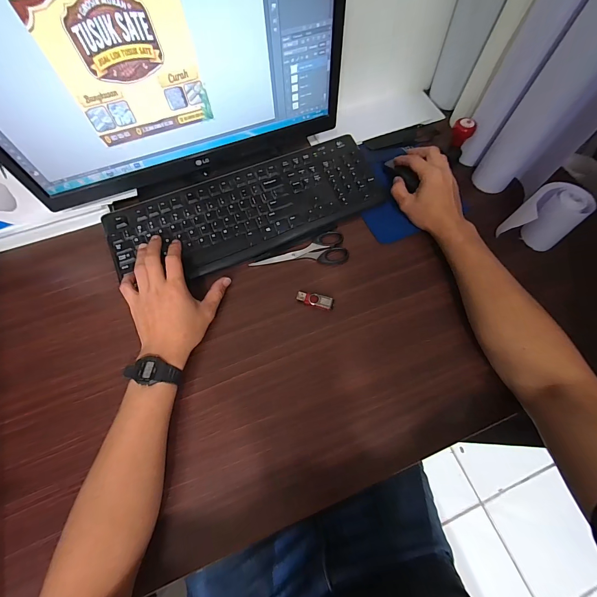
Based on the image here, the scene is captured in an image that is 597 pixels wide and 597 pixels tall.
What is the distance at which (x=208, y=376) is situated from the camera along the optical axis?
0.414 meters

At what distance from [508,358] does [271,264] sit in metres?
0.343

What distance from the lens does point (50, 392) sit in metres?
0.416

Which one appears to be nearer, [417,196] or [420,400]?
[420,400]

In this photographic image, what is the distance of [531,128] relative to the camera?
17.59 inches

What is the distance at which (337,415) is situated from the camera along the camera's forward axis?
0.390m

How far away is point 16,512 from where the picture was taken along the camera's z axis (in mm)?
351

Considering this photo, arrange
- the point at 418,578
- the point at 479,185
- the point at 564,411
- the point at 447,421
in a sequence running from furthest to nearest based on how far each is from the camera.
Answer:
1. the point at 479,185
2. the point at 418,578
3. the point at 447,421
4. the point at 564,411

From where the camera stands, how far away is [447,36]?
55.0 cm

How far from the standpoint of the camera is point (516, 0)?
42.8cm

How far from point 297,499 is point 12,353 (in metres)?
0.438

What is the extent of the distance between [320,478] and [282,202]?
1.328ft

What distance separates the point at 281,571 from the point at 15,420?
0.426 metres

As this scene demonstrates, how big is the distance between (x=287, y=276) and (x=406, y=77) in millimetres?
528

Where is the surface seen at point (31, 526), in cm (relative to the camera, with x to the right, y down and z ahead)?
(-30.7, 26.2, 34.9)

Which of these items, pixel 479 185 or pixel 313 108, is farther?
pixel 479 185

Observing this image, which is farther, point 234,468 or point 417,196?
point 417,196

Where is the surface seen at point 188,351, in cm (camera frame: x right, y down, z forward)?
(-14.4, 6.9, 39.8)

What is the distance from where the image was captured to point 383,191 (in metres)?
0.515

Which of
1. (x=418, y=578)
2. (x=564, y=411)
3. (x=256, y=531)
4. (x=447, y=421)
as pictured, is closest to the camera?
(x=564, y=411)

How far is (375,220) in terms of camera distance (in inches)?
19.91

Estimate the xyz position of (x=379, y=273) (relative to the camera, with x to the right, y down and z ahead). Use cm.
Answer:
(12.4, -3.8, 46.5)

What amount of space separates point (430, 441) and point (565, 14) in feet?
1.756
